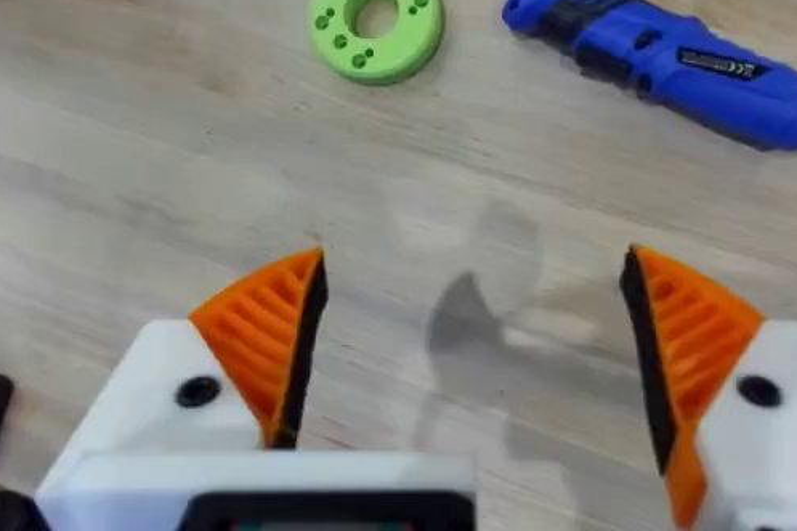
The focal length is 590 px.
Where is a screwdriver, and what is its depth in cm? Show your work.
Pixel: (651, 48)
Edge pixels: (671, 107), (706, 27)
Size in the image = √((706 - 671)² + (107 - 27)²) = 87 px
Real size ≈ 4.9 cm
Depth = focal length × real size / size in the image = 590 × 4.9 / 87 = 33.2 cm
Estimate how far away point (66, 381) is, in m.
0.421
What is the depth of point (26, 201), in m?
0.436
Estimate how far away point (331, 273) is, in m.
0.401
